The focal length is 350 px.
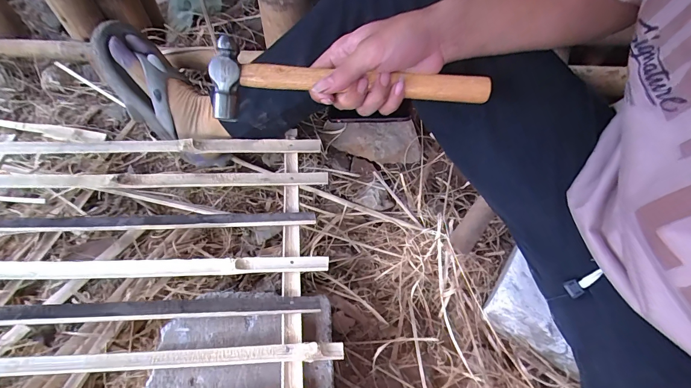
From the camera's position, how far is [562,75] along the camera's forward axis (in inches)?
14.80

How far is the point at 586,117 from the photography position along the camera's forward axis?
377 mm

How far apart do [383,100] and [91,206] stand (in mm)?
570

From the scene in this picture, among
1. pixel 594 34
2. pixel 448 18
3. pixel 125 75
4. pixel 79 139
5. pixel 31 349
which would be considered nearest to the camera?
pixel 448 18

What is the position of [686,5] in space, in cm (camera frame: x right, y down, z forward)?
(21.4, -11.9, 21.9)

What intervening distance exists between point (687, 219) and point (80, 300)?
65.6 cm

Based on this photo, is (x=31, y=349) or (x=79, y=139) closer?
(x=31, y=349)

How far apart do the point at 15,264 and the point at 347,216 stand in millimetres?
449

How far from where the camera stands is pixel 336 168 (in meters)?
0.684

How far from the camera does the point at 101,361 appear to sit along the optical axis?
1.251 ft

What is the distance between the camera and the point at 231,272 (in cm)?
46.2

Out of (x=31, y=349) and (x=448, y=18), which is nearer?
(x=448, y=18)

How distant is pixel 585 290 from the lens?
351 millimetres

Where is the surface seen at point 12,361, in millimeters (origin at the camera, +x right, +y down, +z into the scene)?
(-350, 177, 367)

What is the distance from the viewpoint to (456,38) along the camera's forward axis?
0.322 m

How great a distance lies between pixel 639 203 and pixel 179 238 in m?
0.572

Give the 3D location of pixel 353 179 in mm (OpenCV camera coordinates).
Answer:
(14, -27, 663)

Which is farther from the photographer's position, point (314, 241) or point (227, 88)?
point (314, 241)

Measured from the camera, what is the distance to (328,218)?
1.984 feet

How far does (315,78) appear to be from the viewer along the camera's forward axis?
1.093 feet

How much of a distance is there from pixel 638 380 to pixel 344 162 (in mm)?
521

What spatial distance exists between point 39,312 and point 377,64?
1.507ft

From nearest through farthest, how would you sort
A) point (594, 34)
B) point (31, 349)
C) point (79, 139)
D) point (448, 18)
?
point (448, 18) < point (594, 34) < point (31, 349) < point (79, 139)
